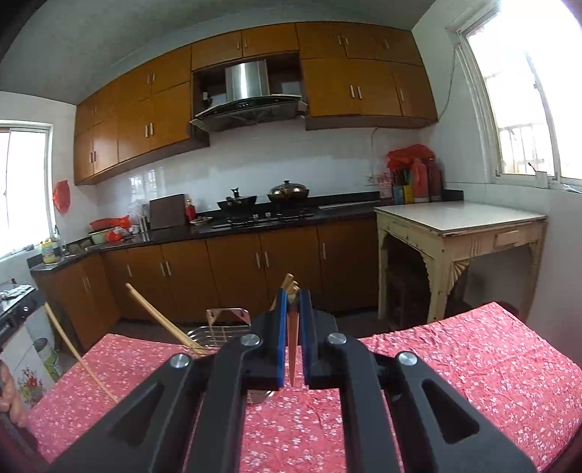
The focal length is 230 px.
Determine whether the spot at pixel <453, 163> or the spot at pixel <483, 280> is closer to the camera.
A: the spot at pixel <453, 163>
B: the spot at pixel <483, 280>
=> B
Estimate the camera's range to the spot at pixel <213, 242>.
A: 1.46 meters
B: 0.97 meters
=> A
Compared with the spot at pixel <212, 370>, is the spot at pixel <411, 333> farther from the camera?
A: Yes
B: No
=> A
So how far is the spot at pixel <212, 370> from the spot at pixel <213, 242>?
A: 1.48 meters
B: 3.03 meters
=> A
